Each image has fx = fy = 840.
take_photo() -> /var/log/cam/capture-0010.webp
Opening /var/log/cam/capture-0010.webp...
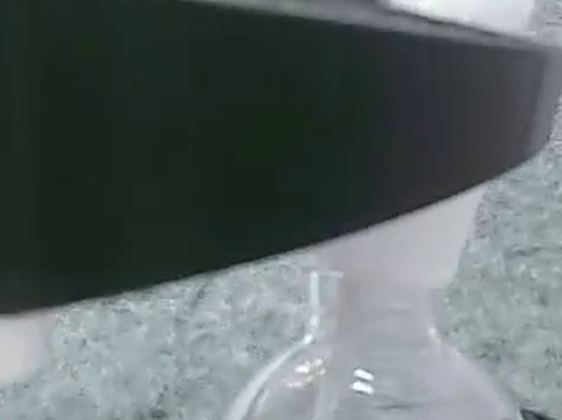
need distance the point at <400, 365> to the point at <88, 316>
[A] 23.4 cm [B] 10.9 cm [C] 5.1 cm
[A] 23.4 cm

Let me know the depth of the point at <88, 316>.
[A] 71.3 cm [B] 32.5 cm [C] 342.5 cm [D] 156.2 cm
[B] 32.5 cm

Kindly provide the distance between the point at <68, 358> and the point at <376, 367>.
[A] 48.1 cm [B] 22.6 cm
[B] 22.6 cm

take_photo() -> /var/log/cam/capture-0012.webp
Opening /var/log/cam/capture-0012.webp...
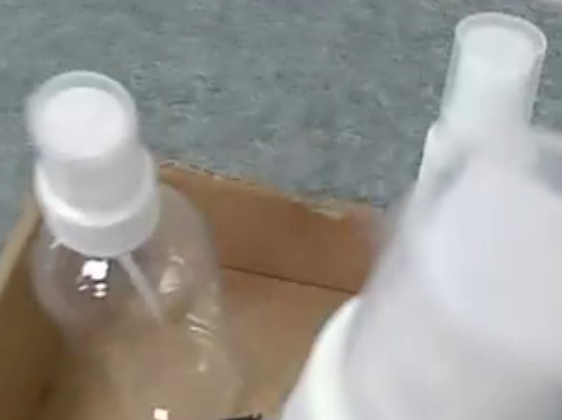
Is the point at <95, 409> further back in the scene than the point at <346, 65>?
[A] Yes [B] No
[B] No

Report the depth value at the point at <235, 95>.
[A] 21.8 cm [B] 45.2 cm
[B] 45.2 cm

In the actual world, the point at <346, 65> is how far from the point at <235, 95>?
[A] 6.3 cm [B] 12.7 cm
[A] 6.3 cm

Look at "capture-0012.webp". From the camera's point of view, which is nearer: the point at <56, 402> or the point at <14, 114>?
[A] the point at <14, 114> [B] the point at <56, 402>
[B] the point at <56, 402>

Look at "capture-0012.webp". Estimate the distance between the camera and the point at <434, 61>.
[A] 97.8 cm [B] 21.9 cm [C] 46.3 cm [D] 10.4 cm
[C] 46.3 cm

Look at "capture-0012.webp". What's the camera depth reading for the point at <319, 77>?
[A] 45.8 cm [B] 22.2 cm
[A] 45.8 cm

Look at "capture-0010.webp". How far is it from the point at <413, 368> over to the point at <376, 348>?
0.6 cm

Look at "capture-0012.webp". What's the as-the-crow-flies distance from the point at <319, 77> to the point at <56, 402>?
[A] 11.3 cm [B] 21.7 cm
[B] 21.7 cm

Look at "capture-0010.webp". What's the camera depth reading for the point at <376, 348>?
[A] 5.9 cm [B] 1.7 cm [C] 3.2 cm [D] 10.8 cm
[D] 10.8 cm

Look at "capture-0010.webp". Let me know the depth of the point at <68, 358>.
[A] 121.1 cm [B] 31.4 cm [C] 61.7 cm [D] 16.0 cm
[B] 31.4 cm

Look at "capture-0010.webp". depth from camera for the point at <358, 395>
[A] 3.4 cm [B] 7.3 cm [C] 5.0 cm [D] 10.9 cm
[D] 10.9 cm

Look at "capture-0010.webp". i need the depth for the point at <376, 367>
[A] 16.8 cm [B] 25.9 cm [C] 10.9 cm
[C] 10.9 cm

